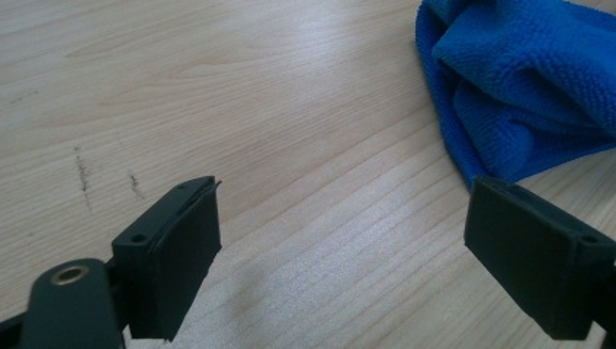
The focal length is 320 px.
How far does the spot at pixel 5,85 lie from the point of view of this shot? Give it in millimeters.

184 millimeters.

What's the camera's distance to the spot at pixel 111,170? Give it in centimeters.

15.3 centimeters.

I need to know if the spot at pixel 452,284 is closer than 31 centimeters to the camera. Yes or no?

Yes.

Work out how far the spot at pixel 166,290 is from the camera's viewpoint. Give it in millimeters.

66 millimeters.

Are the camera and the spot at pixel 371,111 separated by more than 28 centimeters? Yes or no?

No.

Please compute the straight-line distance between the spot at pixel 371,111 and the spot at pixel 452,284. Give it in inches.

3.8 inches.

